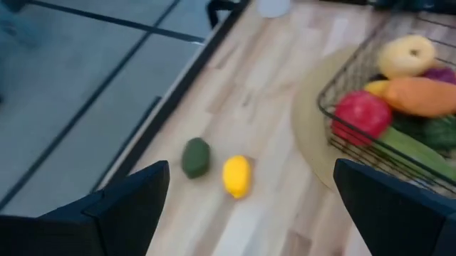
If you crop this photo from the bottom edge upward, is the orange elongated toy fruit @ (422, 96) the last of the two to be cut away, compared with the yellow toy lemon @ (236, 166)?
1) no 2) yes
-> 2) yes
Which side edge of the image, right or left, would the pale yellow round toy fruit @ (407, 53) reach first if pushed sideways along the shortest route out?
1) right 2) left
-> 1) right
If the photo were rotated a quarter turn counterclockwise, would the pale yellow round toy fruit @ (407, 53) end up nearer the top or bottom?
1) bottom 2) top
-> 2) top
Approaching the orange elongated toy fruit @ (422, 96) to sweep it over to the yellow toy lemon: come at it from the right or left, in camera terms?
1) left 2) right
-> 2) right
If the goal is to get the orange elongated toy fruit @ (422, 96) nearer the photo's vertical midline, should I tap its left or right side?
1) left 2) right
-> 2) right
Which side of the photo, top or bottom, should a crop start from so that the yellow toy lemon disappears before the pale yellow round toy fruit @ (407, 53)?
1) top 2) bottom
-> 2) bottom
